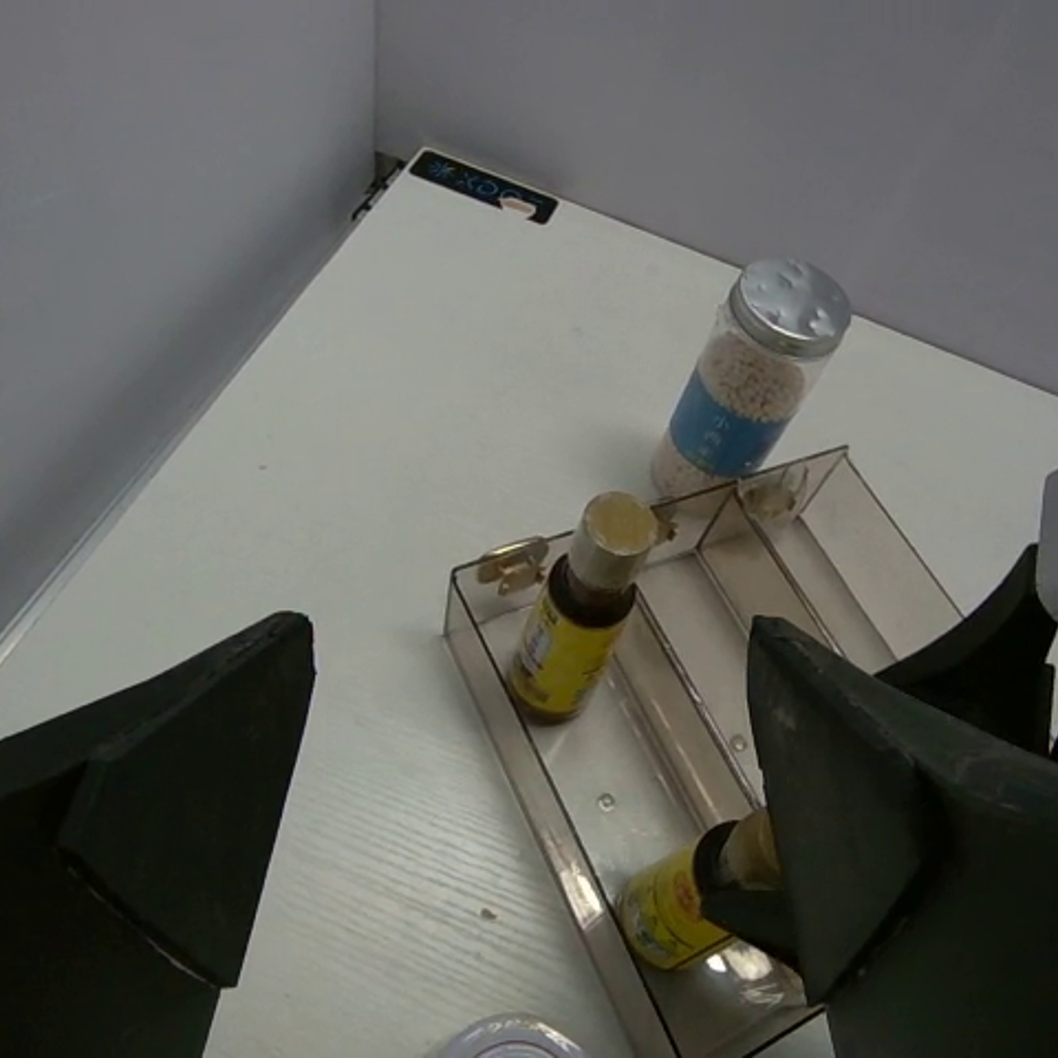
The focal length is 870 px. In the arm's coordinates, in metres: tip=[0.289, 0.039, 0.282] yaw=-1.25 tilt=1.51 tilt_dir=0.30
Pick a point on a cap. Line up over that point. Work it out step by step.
Cap: at (613, 538)
Spot straight below the gripper: (404, 939)
Gap right in the image ≈ 0.051 m
Gap up in the image ≈ 0.106 m
Image right, in the arm's axes = (cos(yaw), sin(yaw)) = (cos(-1.25), sin(-1.25)) = (0.315, -0.949)
Image up, in the arm's axes = (-sin(yaw), cos(yaw)) = (0.949, 0.315)
Move = gap right * image right + gap up * image up = 0.051 * (0.315, -0.949) + 0.106 * (0.949, 0.315) = (0.117, -0.015) m
Goal = tip + move = (0.289, 0.039) + (0.117, -0.015) = (0.406, 0.024) m
Length of the move = sqrt(0.117^2 + (-0.015)^2) = 0.118 m
Lined up before the move (within 0.02 m)? 0.118 >= 0.02, so no
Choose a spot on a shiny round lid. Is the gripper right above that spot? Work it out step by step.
Shiny round lid: at (790, 307)
Spot straight below the gripper: (404, 939)
Gap right in the image ≈ 0.142 m
Gap up in the image ≈ 0.253 m
Image right, in the arm's axes = (cos(yaw), sin(yaw)) = (cos(-1.25), sin(-1.25)) = (0.315, -0.949)
Image up, in the arm's axes = (-sin(yaw), cos(yaw)) = (0.949, 0.315)
Move = gap right * image right + gap up * image up = 0.142 * (0.315, -0.949) + 0.253 * (0.949, 0.315) = (0.285, -0.055) m
Goal = tip + move = (0.289, 0.039) + (0.285, -0.055) = (0.574, -0.016) m
Length of the move = sqrt(0.285^2 + (-0.055)^2) = 0.290 m
Lined up (within 0.02 m)? 0.290 >= 0.02, so no
